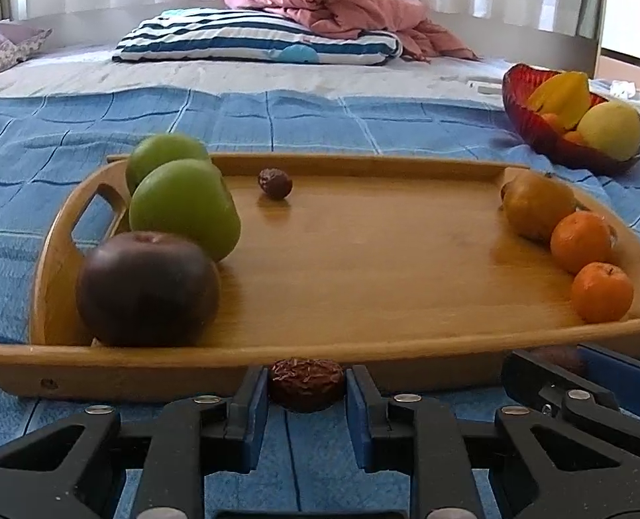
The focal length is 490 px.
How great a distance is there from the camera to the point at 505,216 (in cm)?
36.8

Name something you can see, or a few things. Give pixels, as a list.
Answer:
- wooden tray [379, 363]

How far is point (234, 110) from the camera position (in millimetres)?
596

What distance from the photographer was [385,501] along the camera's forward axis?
0.158 meters

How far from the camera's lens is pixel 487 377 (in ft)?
0.690

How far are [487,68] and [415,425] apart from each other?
146.0 cm

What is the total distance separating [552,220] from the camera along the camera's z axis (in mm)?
314

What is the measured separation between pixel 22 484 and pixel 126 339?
13.1 cm

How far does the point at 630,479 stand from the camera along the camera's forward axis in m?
0.062

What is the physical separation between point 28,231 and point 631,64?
5.899ft

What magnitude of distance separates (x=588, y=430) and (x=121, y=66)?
1.166 metres

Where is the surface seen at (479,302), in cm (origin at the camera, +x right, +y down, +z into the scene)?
(8.9, 2.4, 26.6)

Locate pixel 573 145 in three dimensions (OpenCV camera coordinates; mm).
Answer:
(306, -136, 530)

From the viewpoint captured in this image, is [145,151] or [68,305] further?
[145,151]

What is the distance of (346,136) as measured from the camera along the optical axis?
53.6 cm

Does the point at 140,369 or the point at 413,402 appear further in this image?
the point at 140,369

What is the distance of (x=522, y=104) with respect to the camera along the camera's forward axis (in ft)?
1.998

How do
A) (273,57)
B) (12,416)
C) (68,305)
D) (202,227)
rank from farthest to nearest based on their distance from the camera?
(273,57), (202,227), (68,305), (12,416)
